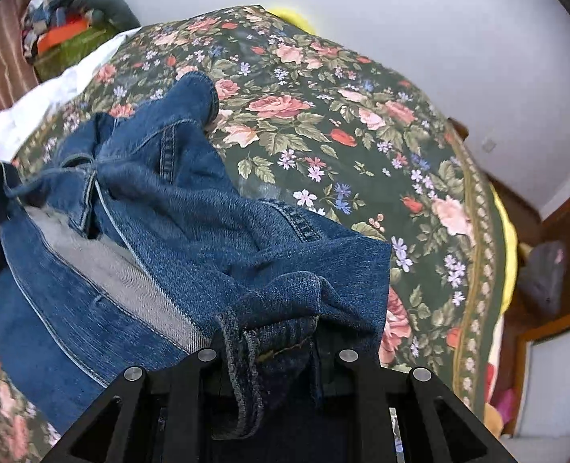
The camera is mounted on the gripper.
farther target (the point at (98, 196), the point at (242, 396)): the point at (98, 196)
the point at (181, 339) to the point at (98, 196) dist: 119 mm
the point at (336, 272) depth: 114 mm
the point at (334, 244) z distance from camera: 121 mm
depth at the point at (98, 361): 95 mm
the point at (164, 335) distance from viewpoint: 109 mm
Distance (the point at (334, 244), the point at (164, 335)): 100 mm
